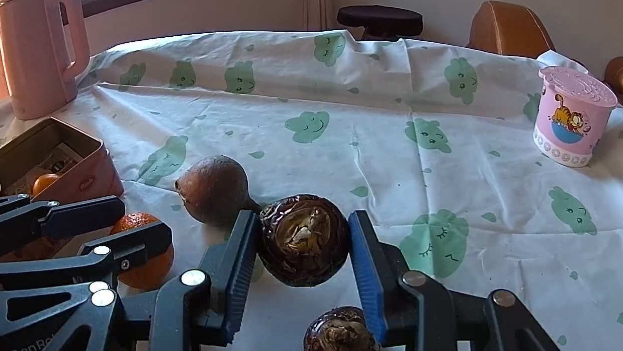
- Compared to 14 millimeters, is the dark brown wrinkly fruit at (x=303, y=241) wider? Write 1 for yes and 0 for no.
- 1
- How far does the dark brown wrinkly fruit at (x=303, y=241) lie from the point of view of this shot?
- 105 millimeters
